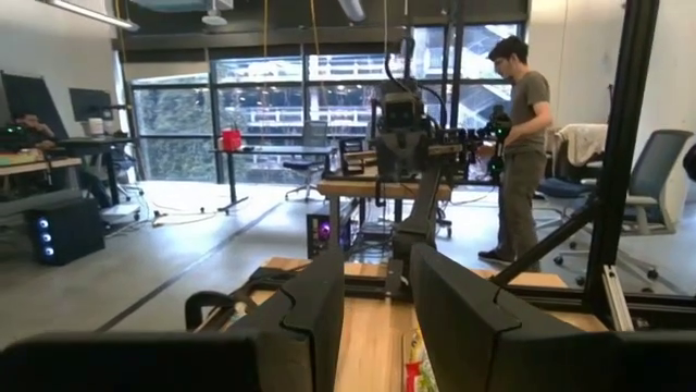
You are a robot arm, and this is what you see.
distance from camera to the surface at (157, 147)	5.2 metres.
distant one of the surface at (151, 184), the surface at (107, 283)	The surface at (151, 184).
camera range to the surface at (99, 253)	3.2 metres.
foreground pick, the surface at (326, 320) vs the surface at (465, 235)	The surface at (326, 320).
3D dist the surface at (151, 184) to the surface at (465, 235)	4.5 metres.
measured depth of the surface at (252, 95)	4.9 metres.
straight-line distance the surface at (99, 253) to the surface at (252, 95)	2.8 metres.
